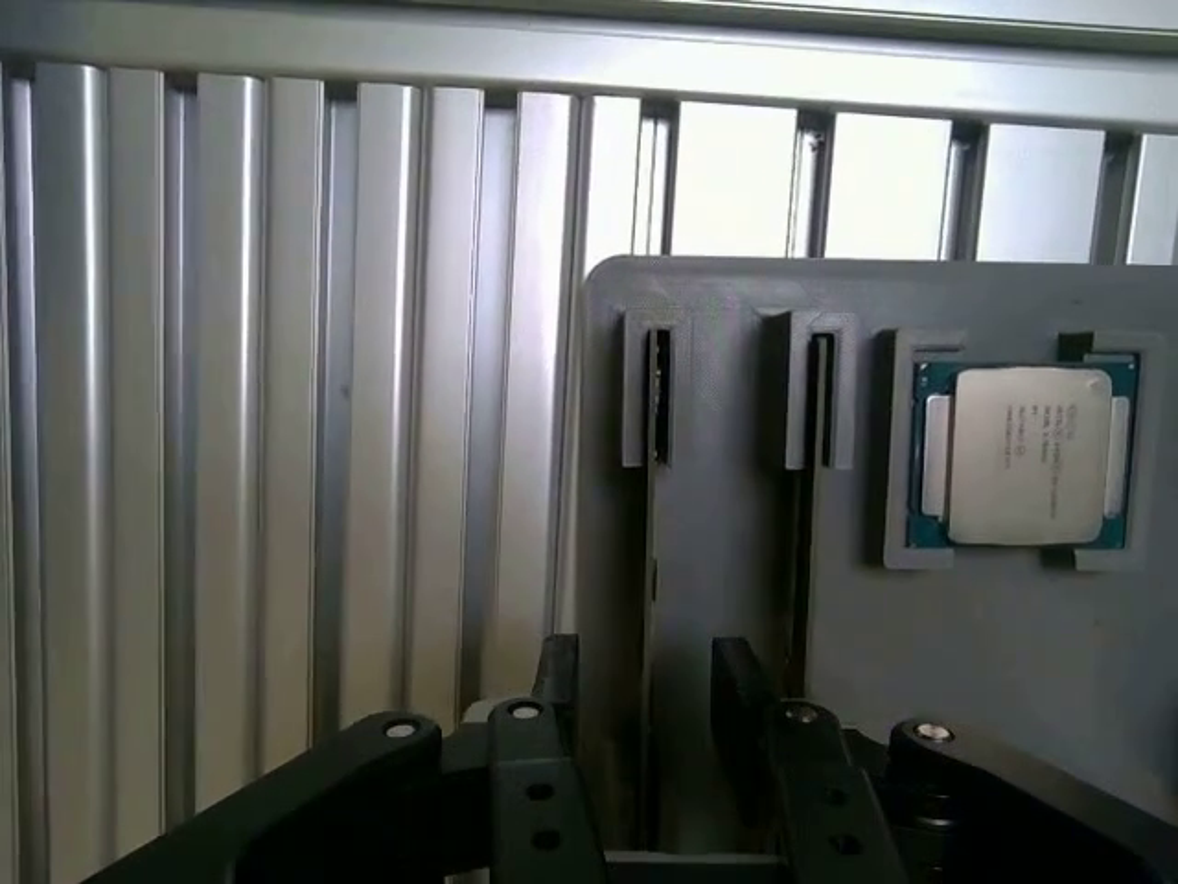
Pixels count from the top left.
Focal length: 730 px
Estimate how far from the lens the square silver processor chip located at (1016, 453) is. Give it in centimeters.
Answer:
16.8 cm
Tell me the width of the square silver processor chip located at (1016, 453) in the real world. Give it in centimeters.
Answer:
3.8 cm
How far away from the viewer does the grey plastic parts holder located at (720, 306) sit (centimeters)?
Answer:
17.8 cm
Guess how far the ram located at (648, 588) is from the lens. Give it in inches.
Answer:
7.1 in
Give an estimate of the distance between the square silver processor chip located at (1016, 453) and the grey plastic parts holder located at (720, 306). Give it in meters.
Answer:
0.078 m
